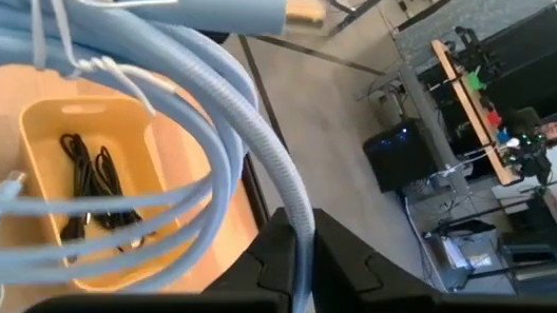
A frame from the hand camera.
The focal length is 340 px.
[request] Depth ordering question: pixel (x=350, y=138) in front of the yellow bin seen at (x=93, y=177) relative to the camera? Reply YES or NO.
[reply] NO.
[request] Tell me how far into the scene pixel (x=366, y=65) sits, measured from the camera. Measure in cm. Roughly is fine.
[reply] I'd estimate 379 cm.
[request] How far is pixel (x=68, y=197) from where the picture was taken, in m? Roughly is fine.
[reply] Depth: 0.38 m.
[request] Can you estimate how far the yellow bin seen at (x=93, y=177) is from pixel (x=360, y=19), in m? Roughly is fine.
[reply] Roughly 4.48 m in a straight line.
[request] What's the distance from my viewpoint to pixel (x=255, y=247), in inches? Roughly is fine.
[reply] Somewhere near 3 in.
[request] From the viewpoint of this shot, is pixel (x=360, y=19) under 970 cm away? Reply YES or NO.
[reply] YES.
